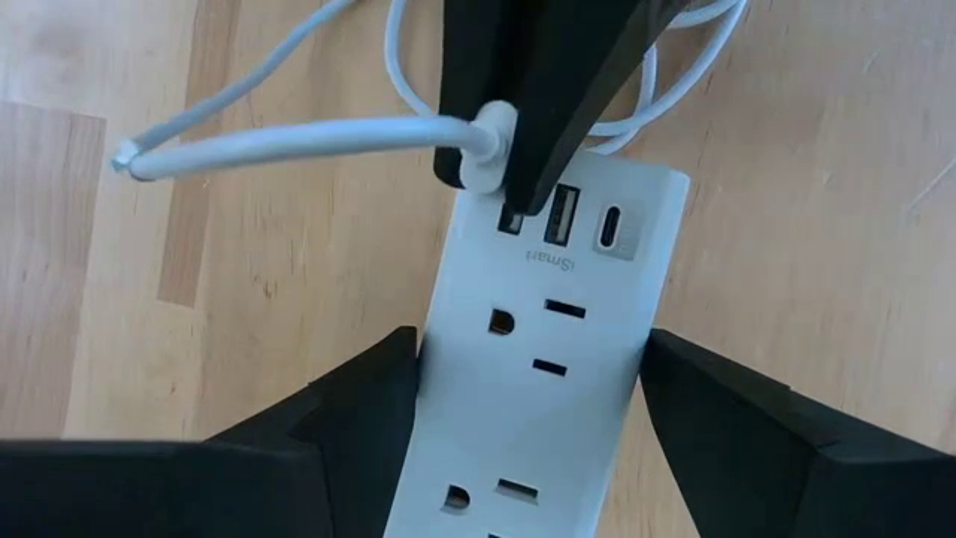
Prompt: Starting a slow downward pan at the top of the picture, which would a viewer see before the other: the smaller port at pixel [613, 218] or the white power strip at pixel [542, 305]?
Response: The smaller port

Prompt: Rotate this image 180 degrees: would the white power strip then appear higher than the USB port at pixel [565, 193]?
Response: Yes

